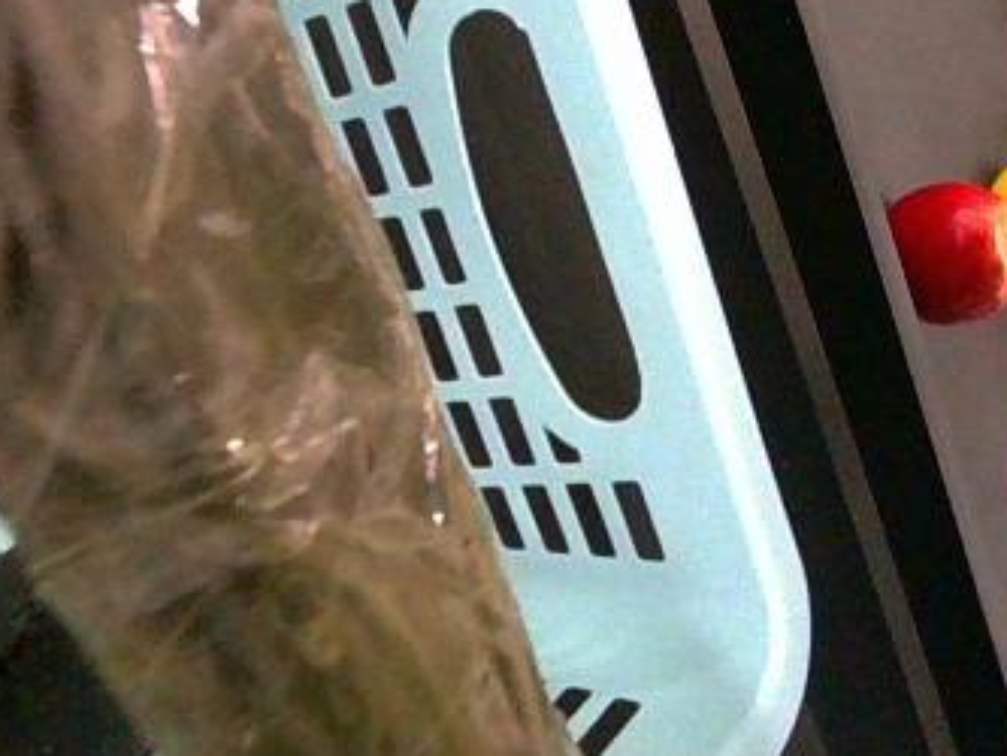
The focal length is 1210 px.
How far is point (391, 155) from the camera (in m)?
0.318
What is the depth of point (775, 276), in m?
0.585
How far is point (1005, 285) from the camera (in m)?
0.806
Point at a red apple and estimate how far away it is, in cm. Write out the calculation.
Pixel: (960, 231)
Endpoints: (942, 183), (985, 316)
Size in pixels = √((985 - 942)² + (316 - 183)²) = 140 px
Actual size ≈ 9.4 cm
Depth = focal length · actual size / size in pixels = 1210 · 9.4 / 140 = 81.2 cm
